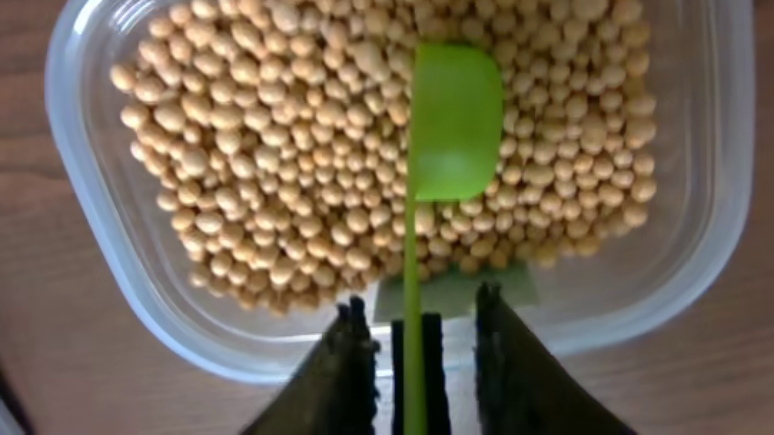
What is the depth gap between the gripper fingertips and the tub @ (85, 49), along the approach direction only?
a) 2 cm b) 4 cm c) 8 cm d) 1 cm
b)
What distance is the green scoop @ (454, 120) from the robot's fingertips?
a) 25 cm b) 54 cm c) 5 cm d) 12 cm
c)
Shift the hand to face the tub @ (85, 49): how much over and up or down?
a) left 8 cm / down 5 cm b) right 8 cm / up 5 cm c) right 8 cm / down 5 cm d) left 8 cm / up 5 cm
d)
